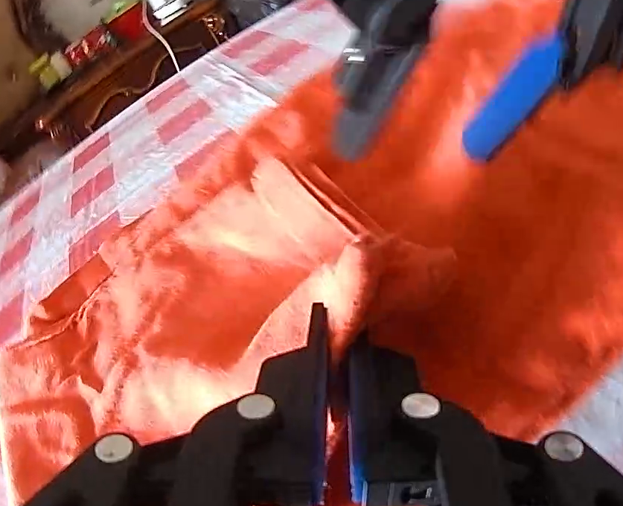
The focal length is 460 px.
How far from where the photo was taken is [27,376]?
0.230 metres

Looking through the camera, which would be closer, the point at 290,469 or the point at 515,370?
the point at 290,469

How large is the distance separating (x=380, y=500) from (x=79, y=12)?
1651 mm

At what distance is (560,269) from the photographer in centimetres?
15.3

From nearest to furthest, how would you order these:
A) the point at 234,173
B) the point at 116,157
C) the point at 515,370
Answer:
1. the point at 515,370
2. the point at 234,173
3. the point at 116,157

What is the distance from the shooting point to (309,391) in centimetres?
9.2

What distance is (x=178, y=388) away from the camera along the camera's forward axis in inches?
7.43

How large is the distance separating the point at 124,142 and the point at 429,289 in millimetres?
420

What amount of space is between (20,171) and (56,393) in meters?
1.253

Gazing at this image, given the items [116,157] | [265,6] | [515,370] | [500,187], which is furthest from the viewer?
[265,6]

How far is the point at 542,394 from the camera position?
131 mm

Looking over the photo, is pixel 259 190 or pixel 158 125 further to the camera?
pixel 158 125

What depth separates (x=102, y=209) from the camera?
37.2 cm

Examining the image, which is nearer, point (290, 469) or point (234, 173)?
point (290, 469)

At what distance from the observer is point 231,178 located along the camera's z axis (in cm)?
25.9

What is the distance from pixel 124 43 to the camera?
1133mm

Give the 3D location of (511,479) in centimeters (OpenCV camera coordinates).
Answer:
(3.4, 4.1, 6.9)

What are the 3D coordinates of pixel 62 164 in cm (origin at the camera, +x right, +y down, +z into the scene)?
(-32.6, -10.6, 52.7)

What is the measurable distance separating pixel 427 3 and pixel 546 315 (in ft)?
0.364

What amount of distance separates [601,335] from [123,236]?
26.1 cm

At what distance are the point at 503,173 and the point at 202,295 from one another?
0.509 ft

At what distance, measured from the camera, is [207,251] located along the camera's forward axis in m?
0.237

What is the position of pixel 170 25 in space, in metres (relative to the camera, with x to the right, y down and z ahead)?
(-0.371, -0.571, 1.034)
